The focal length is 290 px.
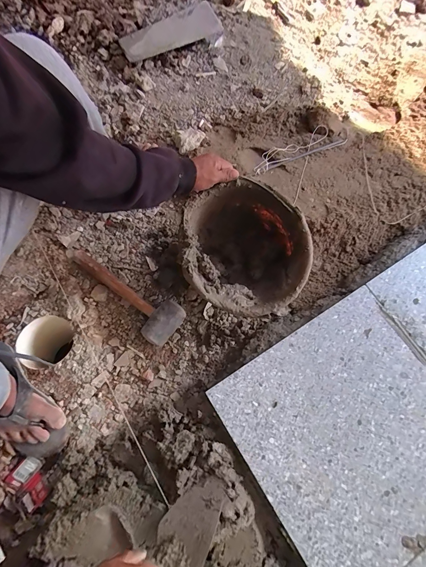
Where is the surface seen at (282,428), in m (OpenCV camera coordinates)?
(0.124, 0.259, 0.525)

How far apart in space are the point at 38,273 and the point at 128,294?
22.9 centimetres

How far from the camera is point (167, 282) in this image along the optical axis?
2.219 feet

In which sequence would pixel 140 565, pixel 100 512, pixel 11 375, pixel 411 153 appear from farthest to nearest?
pixel 411 153, pixel 11 375, pixel 100 512, pixel 140 565

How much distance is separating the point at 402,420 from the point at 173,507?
428mm

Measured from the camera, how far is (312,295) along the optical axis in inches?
26.19

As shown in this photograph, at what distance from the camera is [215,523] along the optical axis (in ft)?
1.461

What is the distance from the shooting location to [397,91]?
2.777 feet

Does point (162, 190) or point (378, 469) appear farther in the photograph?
point (378, 469)

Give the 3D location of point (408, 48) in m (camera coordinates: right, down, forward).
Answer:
(0.611, -0.736, 0.922)

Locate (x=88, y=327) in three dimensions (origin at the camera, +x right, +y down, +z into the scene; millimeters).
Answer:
(-266, 95, 630)

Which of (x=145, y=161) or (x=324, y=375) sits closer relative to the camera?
(x=145, y=161)

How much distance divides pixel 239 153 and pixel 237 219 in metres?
0.246

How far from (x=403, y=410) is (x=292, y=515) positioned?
0.886 ft

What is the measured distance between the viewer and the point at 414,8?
3.094 ft

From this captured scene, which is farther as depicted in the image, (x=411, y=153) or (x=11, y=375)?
(x=411, y=153)

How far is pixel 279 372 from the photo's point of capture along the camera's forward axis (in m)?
0.554

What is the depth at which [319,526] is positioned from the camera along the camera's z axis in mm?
481

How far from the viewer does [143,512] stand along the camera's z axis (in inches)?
19.26

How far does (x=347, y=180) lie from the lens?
0.755 m

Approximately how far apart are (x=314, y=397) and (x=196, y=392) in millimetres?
222

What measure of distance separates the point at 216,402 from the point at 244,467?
0.389 ft

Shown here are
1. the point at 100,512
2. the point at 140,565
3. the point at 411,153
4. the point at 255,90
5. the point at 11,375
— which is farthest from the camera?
the point at 255,90
